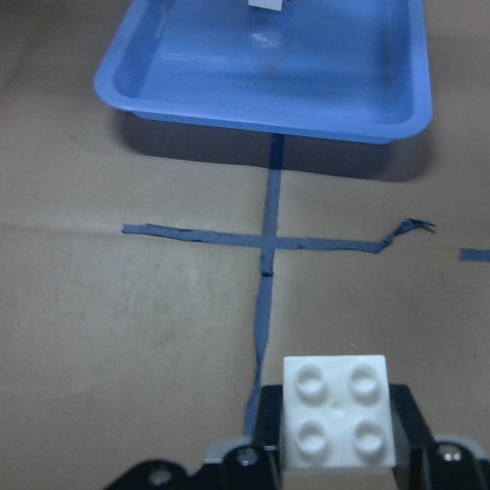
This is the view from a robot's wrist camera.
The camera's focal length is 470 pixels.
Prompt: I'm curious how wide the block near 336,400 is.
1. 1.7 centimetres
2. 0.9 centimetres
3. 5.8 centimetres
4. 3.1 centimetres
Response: 4

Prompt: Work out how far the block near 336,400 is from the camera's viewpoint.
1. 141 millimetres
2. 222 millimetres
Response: 1

